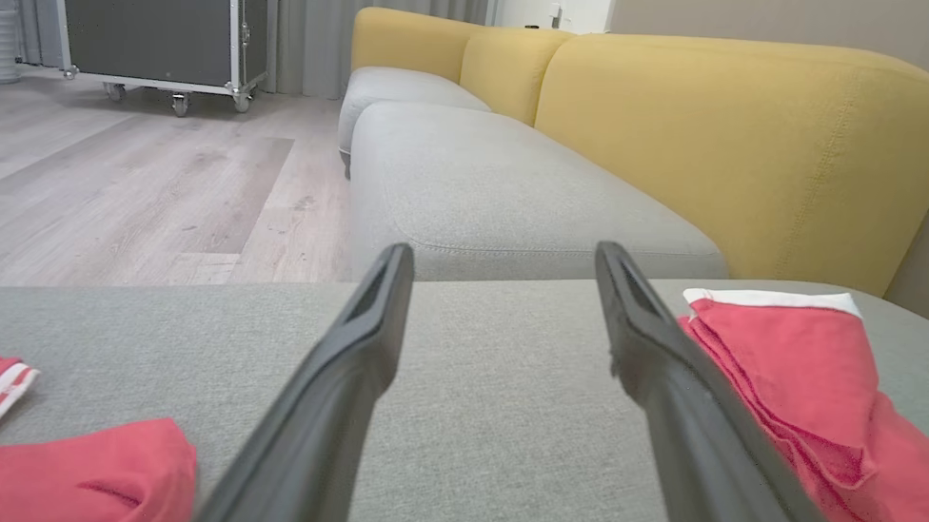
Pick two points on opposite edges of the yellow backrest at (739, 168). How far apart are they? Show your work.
True span: about 41.7 cm
Opposite edges: (728, 263), (754, 41)
Span in the image = sqrt((754 - 728)^2 + (263 - 41)^2) = 224 px
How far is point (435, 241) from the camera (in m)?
0.594
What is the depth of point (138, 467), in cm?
16.9
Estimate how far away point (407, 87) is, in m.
1.908
